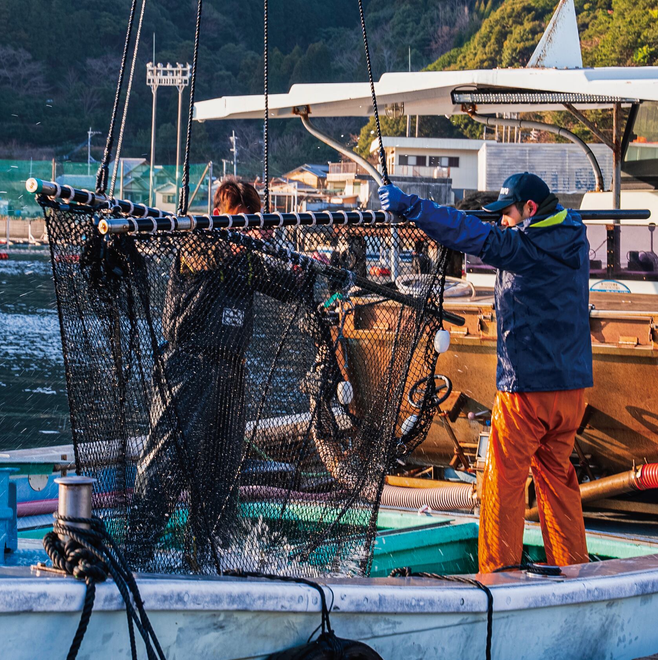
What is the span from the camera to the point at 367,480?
8583 mm

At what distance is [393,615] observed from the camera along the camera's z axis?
6.32m

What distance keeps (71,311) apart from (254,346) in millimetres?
994

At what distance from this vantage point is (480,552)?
29.1 ft

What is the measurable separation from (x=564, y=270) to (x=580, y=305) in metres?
0.22

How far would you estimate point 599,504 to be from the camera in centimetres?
1236

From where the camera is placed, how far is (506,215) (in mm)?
8964

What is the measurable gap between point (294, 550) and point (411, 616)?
1796mm

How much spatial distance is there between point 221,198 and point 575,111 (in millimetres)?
8726

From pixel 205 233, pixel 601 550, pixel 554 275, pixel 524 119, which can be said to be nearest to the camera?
pixel 205 233

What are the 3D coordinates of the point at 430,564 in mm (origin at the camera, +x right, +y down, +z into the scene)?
(610, 1404, 10844)

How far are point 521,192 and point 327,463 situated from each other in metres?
1.61

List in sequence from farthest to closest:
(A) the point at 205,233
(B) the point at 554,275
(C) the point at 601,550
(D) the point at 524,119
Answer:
(D) the point at 524,119
(C) the point at 601,550
(B) the point at 554,275
(A) the point at 205,233

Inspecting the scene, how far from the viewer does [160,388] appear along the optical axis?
692 centimetres

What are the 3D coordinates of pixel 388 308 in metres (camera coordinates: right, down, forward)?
(0.31, -0.11, 9.37)

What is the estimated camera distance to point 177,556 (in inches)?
287

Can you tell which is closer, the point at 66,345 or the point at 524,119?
the point at 66,345

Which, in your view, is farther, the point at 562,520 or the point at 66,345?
the point at 562,520

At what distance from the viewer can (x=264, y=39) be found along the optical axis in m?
8.11

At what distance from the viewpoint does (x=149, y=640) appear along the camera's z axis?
511 cm

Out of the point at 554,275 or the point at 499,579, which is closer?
the point at 499,579

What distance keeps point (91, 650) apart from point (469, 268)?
453 inches

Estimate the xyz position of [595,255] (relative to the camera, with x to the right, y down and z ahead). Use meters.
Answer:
(2.25, -0.63, 15.31)
